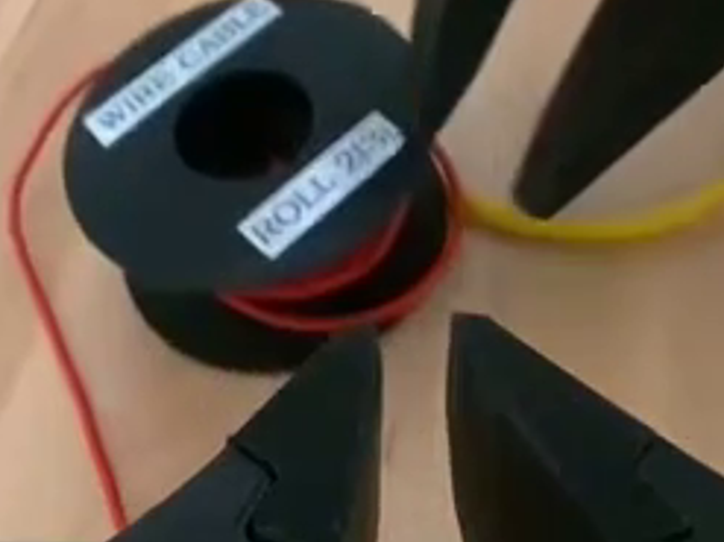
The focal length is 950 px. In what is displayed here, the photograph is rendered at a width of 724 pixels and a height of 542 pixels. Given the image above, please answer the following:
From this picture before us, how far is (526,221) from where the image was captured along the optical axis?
190 mm

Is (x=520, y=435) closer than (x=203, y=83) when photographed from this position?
Yes

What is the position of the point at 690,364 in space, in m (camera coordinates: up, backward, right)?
(-0.016, -0.172, 0.058)

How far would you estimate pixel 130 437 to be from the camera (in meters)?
0.174

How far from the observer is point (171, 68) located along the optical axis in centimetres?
17.7

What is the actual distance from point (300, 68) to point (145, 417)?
0.231 feet

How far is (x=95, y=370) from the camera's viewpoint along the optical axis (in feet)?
0.601

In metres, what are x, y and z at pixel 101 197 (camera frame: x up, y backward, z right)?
(0.013, -0.165, -0.046)

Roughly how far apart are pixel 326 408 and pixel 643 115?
9.1cm

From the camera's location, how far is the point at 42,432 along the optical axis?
6.97 inches

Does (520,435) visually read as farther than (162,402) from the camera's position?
No

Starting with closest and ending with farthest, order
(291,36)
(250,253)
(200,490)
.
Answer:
(200,490) → (250,253) → (291,36)

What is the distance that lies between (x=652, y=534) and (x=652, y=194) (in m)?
0.141

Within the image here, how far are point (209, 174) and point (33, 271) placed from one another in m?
0.050

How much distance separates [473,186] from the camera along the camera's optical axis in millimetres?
199

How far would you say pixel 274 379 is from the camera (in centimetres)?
17.9

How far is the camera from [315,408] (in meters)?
0.080

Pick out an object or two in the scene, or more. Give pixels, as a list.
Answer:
- black reel [238,177]
